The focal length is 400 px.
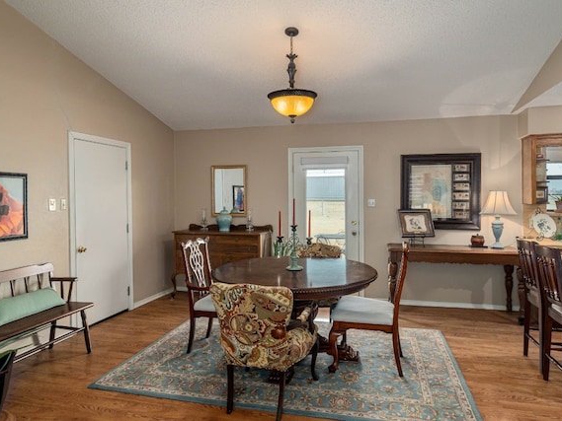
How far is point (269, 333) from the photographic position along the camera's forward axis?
2233 millimetres

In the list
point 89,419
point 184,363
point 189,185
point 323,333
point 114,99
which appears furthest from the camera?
point 189,185

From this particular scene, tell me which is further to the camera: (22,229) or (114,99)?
(114,99)

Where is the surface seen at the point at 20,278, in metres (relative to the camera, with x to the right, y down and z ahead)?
(-2.17, 0.57, 3.36)

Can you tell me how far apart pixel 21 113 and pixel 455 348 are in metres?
4.23

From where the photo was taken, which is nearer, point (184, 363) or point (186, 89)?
point (184, 363)

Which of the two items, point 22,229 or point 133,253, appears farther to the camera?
point 133,253

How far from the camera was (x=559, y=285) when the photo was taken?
247cm

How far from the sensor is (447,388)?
2667 mm

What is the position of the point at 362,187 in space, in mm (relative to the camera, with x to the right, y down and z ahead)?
(1037, -287, 4984)

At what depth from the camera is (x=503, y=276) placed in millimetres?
4599

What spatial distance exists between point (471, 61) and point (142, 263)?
14.1 feet

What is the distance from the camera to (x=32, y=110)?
3498 mm

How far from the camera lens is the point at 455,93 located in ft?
13.9

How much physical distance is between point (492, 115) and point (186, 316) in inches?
166

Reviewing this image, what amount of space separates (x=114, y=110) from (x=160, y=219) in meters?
1.55

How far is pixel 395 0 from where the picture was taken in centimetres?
297

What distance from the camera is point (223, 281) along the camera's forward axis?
2.82 metres

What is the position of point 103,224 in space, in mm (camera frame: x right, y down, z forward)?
(-1923, 150, 4340)

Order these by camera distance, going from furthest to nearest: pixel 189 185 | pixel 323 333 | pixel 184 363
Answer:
pixel 189 185 > pixel 323 333 > pixel 184 363

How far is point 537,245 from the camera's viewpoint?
8.90ft

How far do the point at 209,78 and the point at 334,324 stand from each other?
2.86 meters

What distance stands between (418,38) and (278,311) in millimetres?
2662
